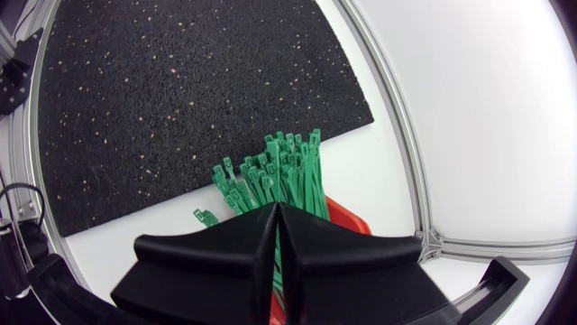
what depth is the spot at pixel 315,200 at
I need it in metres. approx. 0.218 m
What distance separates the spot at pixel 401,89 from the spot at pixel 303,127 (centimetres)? approx. 29.3 cm
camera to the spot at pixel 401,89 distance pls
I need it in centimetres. approx. 41.0 cm
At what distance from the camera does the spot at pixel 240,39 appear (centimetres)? approx. 29.0 cm
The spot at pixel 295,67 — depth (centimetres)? approx. 32.2 cm
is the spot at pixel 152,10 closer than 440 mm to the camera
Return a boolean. true
